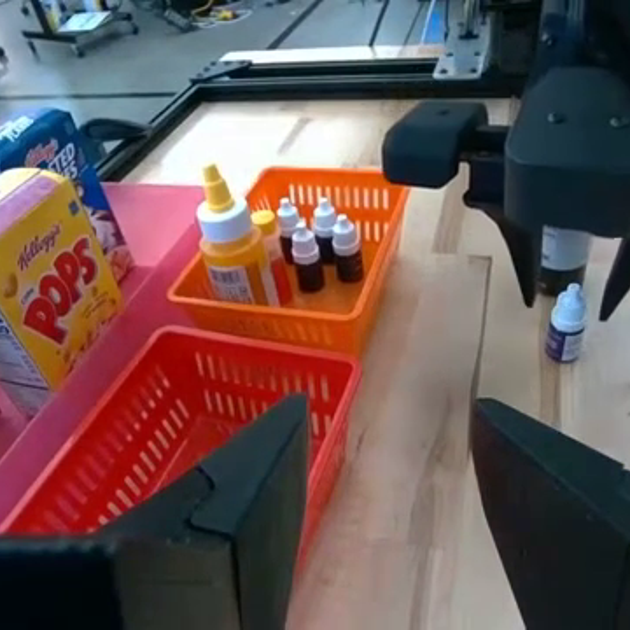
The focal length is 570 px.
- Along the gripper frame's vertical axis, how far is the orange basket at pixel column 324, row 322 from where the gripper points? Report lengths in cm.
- 4.4 centimetres down.
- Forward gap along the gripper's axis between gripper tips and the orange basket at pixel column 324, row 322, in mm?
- 175 millimetres.
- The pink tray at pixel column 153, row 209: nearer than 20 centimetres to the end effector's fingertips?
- No.
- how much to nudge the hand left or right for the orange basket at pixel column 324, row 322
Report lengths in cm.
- 1.8 centimetres to the left.
